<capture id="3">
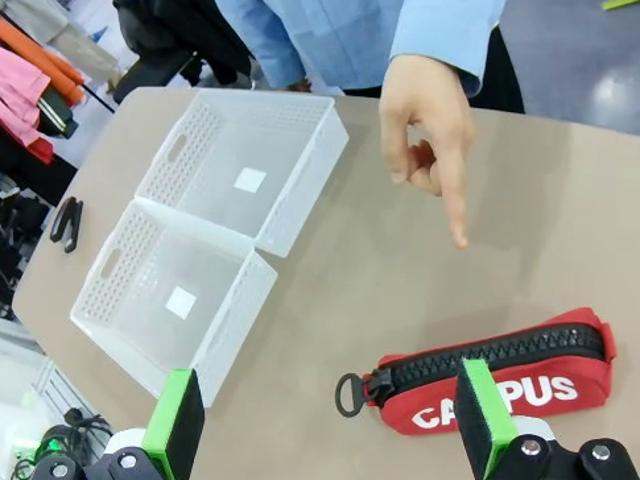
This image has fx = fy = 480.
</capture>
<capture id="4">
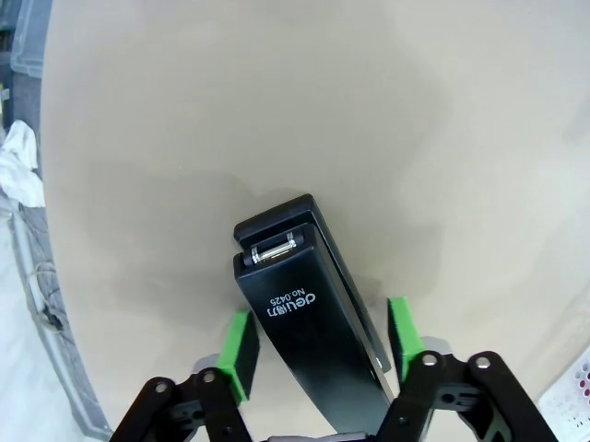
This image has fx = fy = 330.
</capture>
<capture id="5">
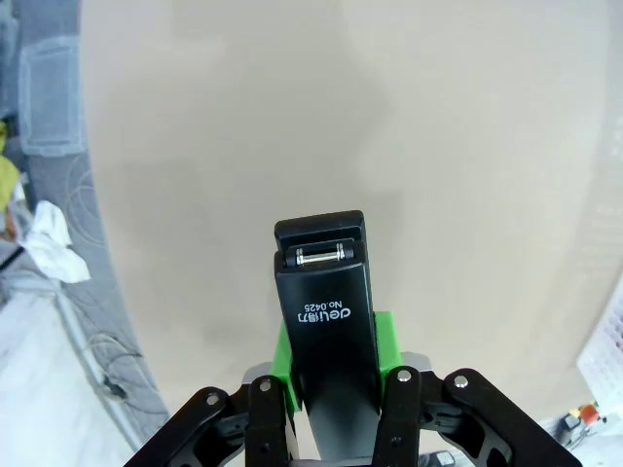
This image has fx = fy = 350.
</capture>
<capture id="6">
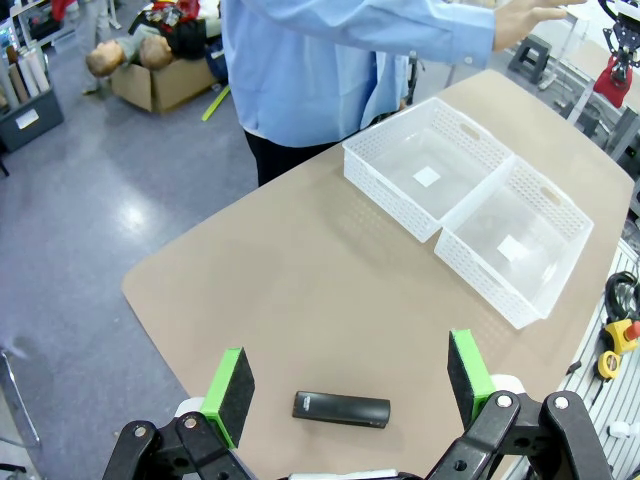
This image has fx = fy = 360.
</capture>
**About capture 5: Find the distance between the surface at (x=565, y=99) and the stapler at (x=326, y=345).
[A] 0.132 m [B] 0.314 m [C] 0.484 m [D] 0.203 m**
D

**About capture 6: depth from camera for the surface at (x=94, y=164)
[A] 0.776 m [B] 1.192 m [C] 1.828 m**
C

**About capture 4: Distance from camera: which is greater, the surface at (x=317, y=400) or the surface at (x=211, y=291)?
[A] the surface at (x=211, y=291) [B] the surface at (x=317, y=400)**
A

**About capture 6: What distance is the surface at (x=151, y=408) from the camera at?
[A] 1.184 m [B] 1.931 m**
A

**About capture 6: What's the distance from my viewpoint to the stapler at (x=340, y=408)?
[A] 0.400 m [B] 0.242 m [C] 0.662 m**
A

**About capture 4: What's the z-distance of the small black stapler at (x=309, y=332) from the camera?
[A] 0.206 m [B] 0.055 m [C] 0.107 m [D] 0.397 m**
C

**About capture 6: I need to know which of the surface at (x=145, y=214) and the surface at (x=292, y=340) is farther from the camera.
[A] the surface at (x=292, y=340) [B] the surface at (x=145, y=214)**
B

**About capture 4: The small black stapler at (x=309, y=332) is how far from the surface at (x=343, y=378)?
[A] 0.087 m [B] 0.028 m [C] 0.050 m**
B

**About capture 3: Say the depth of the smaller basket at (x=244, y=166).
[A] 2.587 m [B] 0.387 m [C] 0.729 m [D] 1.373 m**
C

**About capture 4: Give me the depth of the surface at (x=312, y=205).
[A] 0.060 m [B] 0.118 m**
B

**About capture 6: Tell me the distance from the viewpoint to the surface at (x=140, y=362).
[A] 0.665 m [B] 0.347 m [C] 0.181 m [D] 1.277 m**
D

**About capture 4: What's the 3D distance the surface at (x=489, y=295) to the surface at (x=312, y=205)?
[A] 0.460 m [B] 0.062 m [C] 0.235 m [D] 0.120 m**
D

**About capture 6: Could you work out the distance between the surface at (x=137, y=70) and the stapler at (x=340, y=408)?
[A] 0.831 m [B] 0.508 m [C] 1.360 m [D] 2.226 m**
D

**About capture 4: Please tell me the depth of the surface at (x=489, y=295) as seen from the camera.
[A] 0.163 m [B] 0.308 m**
A

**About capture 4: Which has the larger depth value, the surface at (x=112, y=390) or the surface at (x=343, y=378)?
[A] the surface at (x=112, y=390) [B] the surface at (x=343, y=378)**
A

